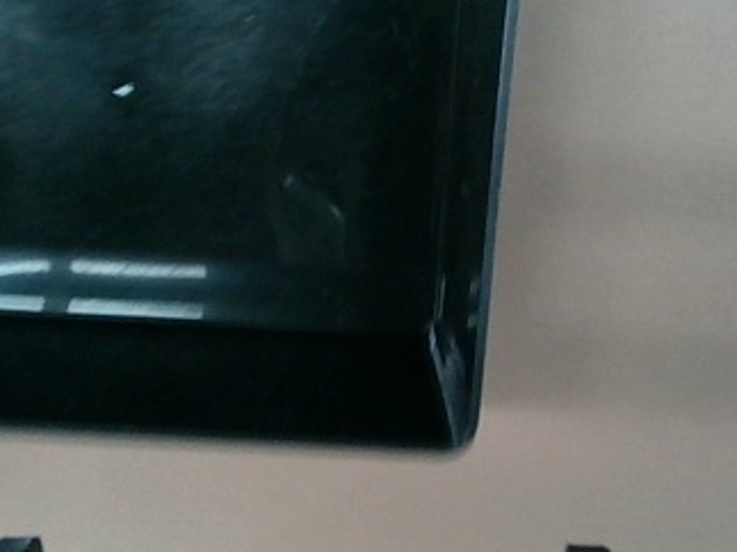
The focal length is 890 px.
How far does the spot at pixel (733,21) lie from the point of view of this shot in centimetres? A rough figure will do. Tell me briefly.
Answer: 39 centimetres from the camera.
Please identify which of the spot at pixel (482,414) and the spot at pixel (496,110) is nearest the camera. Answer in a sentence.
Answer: The nearer one is the spot at pixel (496,110).
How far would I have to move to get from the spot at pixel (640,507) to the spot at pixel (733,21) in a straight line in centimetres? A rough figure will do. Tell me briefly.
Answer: roughly 25 centimetres
